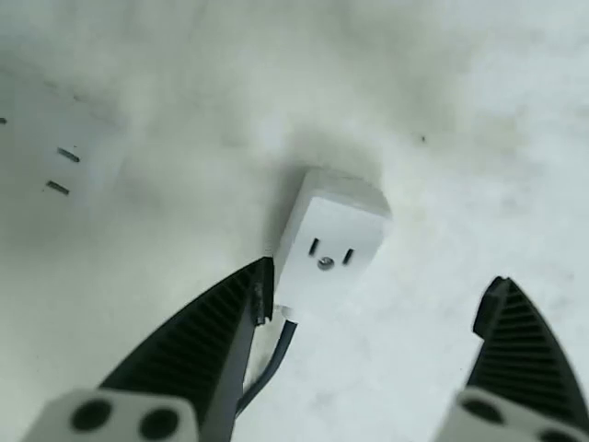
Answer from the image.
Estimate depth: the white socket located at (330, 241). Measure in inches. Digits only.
6.0
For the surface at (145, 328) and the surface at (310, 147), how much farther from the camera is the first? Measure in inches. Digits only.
1.5
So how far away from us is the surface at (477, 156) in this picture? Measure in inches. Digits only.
6.2
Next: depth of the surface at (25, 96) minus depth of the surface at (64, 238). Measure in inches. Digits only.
-1.0
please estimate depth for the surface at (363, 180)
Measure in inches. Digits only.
6.4
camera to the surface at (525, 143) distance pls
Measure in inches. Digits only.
6.1
